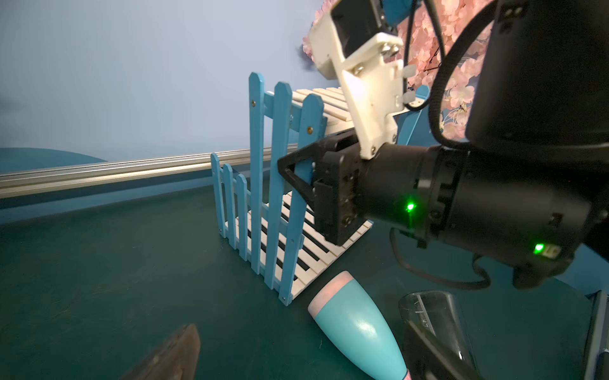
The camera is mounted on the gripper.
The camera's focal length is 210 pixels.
1. The blue-and-white slatted rack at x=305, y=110: still ahead of the fingertips after they advance 70 millimeters in the direction they face?
A. Yes
B. No
A
2. Report the horizontal and vertical correction that brings the gripper in line with the blue-and-white slatted rack.
A. 3 millimeters right, 72 millimeters up
B. 3 millimeters right, 72 millimeters down
A
